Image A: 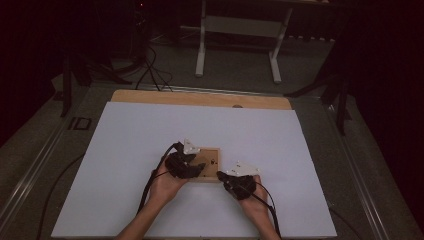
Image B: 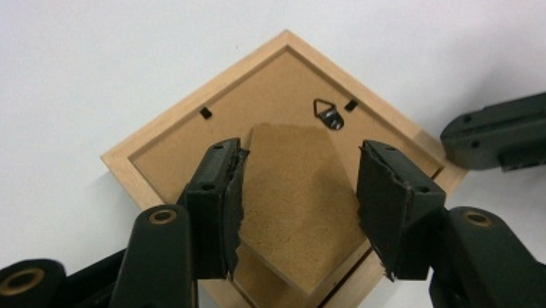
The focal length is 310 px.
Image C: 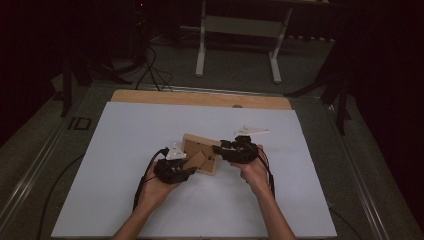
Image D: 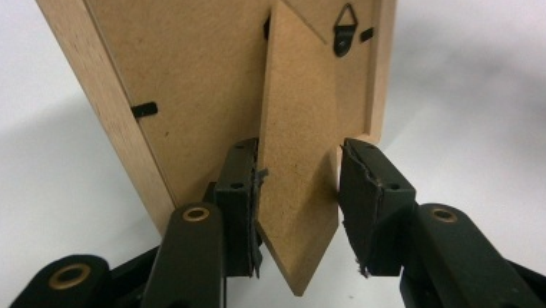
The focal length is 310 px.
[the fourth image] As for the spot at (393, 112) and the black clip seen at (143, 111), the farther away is the spot at (393, 112).
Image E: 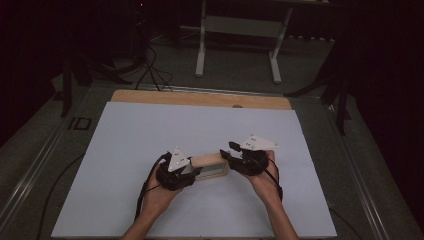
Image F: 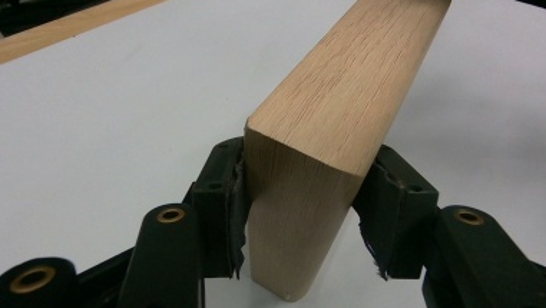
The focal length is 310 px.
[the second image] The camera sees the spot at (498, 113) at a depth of twelve centimetres.
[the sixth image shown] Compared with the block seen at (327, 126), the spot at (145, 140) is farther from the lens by sixteen centimetres.
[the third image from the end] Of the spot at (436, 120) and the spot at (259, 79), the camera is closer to the spot at (259, 79).
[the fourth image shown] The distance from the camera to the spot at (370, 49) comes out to sixteen centimetres.
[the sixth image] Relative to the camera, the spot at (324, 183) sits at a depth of eight centimetres.
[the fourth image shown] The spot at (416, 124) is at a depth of twenty centimetres.
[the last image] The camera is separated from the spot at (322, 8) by thirty-six centimetres.
